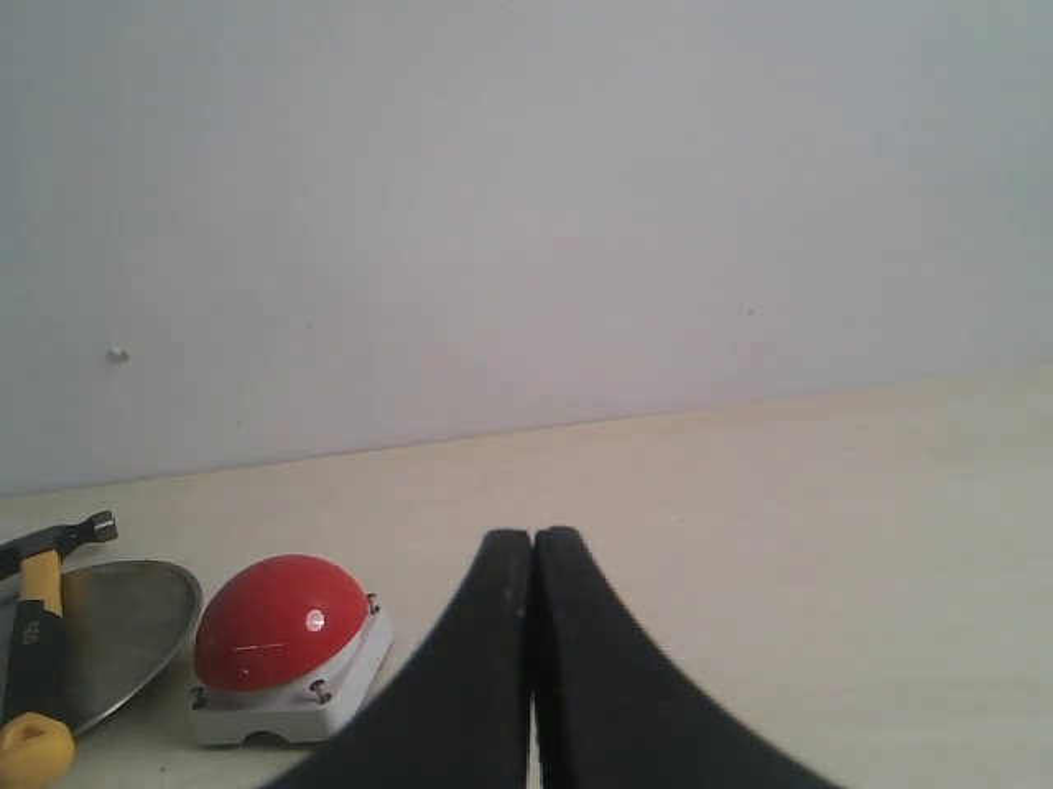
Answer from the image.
| required jaw opening for the button located at (x=277, y=622) | 10.1 centimeters |
